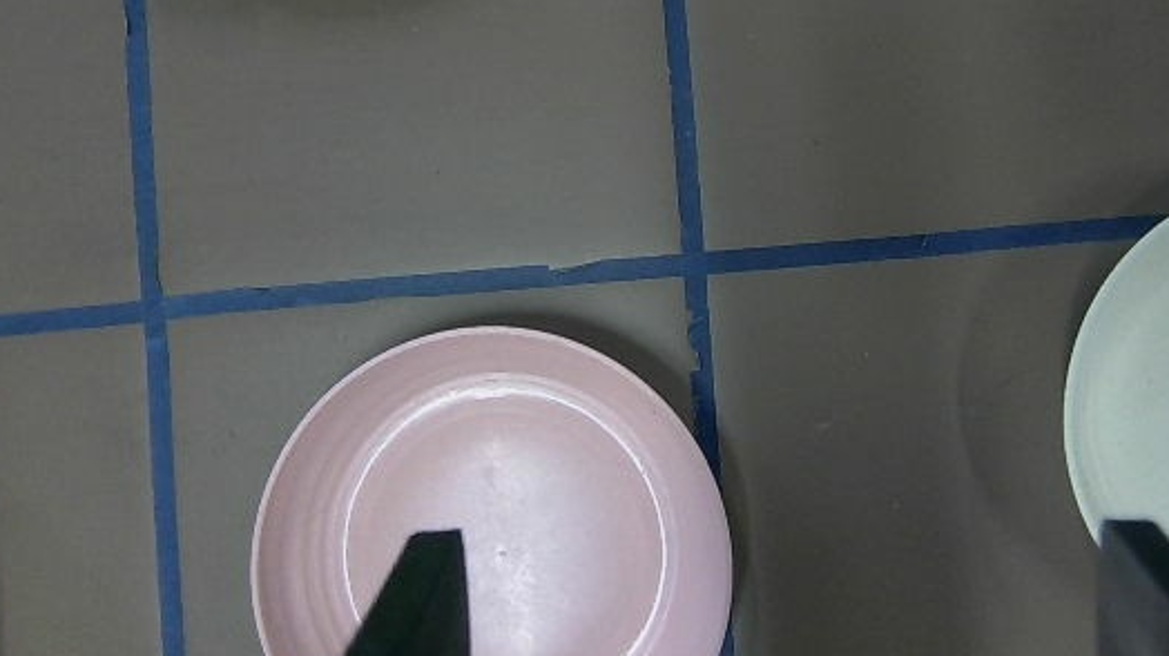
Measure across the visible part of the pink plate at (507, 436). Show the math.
Physical size ~ 19.8 cm
Edges: (257, 518), (723, 518)
Size in the image = 723 - 257 = 466 px
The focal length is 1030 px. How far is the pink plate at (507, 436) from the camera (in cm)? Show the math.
Distance = focal length * physical size / size in the image = 1030 * 19.8 / 466 = 43.8 cm
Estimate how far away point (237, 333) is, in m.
0.47
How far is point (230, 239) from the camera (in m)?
0.47
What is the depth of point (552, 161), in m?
0.46
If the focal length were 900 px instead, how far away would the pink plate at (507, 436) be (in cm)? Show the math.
Distance = focal length * physical size / size in the image = 900 * 19.8 / 466 = 38.2 cm
